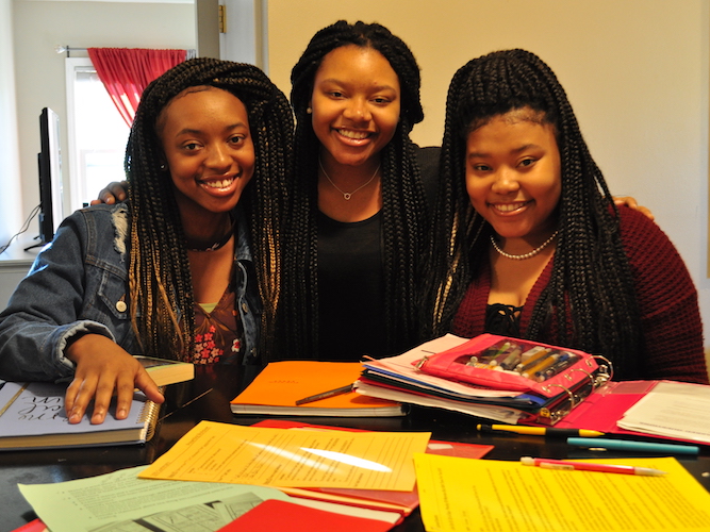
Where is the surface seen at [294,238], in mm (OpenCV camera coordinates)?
(-153, -69, 1619)

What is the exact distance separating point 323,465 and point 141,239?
36.6 inches

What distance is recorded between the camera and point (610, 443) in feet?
2.69

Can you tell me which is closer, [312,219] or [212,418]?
[212,418]

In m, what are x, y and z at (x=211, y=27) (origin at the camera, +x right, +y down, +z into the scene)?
(-0.68, -1.12, 3.02)

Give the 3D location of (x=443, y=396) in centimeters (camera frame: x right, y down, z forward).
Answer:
(13, 19, 94)

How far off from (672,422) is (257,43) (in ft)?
6.01

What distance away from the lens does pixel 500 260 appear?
4.64 feet

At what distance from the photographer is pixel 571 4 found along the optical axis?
85.2 inches

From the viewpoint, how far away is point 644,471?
28.6 inches

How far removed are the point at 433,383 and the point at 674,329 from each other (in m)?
0.57

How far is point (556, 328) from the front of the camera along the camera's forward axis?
1266 mm

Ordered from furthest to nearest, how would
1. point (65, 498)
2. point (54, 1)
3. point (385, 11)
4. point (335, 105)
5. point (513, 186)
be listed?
1. point (54, 1)
2. point (385, 11)
3. point (335, 105)
4. point (513, 186)
5. point (65, 498)

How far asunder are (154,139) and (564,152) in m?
0.94

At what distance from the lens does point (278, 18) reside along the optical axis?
2.08 meters

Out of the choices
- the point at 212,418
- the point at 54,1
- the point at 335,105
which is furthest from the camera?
the point at 54,1

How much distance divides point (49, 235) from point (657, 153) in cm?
329

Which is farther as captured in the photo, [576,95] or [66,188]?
[66,188]

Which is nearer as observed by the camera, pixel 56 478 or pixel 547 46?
pixel 56 478

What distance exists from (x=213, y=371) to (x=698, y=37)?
6.51ft

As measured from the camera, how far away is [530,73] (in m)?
1.28

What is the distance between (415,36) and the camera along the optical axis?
217cm

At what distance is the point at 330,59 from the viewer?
156 cm
